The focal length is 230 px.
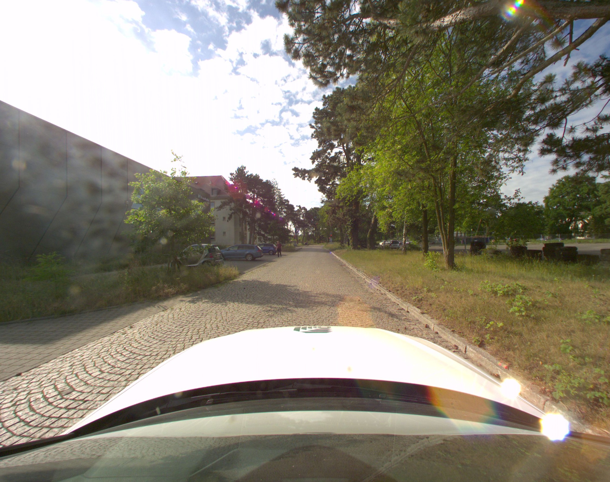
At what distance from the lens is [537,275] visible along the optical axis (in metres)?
7.27

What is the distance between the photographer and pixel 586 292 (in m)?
4.73

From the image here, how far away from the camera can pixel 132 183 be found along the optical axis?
10.2 metres

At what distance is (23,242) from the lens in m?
14.7

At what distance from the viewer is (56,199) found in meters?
16.6

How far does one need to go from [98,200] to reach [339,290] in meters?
23.5

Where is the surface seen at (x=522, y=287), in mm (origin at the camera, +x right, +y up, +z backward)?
(5082, -1118, -5451)

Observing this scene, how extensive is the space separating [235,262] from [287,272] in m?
8.68

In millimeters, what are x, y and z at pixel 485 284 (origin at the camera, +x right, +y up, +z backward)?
(4563, -1151, -5923)

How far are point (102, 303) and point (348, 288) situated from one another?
22.2 ft

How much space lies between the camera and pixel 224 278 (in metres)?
9.98

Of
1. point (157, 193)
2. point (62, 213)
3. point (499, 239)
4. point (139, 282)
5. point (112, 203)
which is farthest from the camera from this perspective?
point (112, 203)

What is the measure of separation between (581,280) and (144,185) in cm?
1558

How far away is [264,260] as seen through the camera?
21.3 m

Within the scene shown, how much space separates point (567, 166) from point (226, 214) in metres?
53.3

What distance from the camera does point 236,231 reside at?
53889 millimetres

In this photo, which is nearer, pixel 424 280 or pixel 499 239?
pixel 424 280

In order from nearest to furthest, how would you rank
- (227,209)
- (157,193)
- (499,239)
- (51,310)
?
(51,310) < (157,193) < (499,239) < (227,209)

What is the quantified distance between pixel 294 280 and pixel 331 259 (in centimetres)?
1193

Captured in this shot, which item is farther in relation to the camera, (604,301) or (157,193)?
(157,193)

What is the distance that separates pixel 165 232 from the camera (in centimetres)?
911

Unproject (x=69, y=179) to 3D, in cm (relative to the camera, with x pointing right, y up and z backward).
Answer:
(-1848, 457, -1756)
